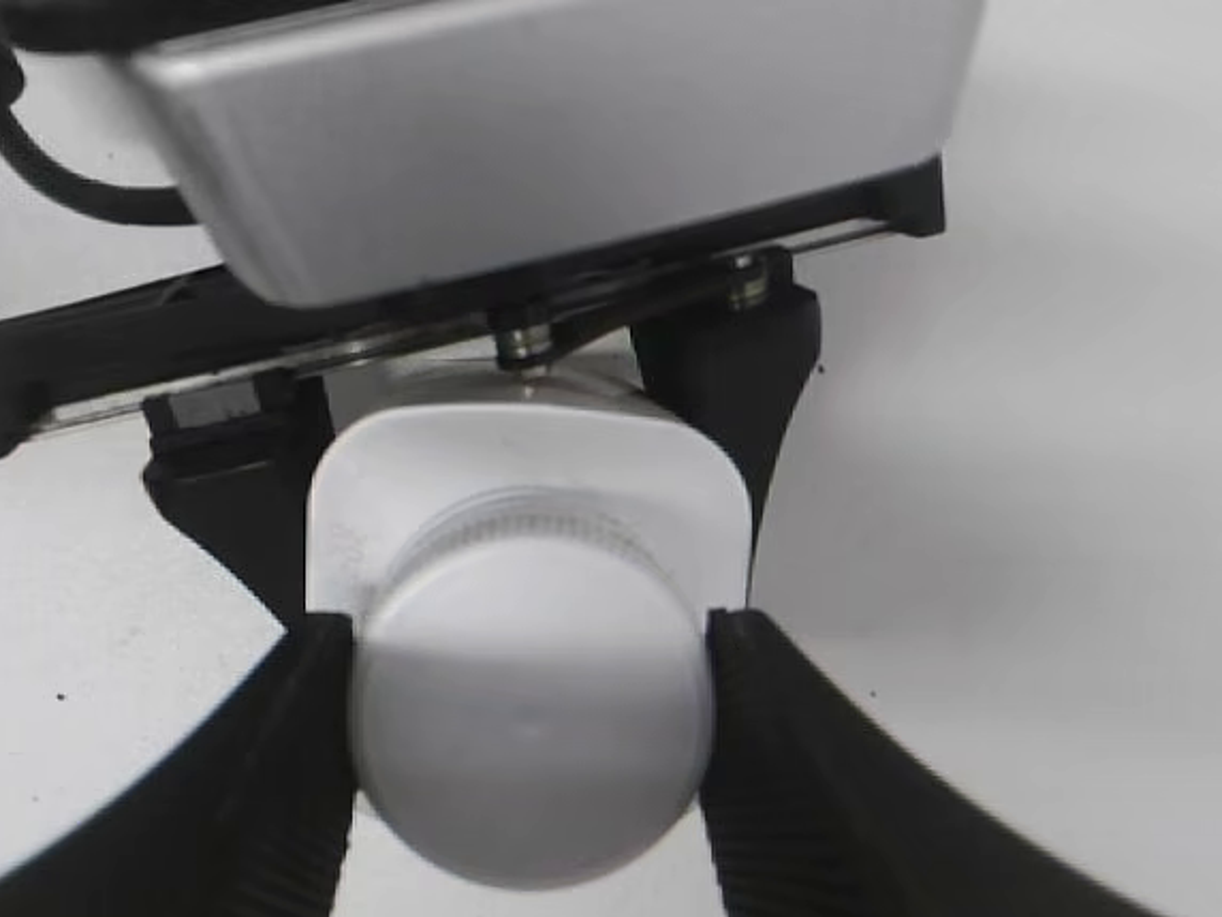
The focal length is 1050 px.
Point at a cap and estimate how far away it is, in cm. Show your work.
Location: (526, 725)
Edge pixels: (353, 690), (708, 690)
Span in the image = 708 - 353 = 355 px
True span ~ 3.5 cm
Depth = focal length * true span / span in the image = 1050 * 3.5 / 355 = 10.4 cm
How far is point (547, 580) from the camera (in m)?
0.103
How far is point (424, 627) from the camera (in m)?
0.103
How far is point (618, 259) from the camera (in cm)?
15.1
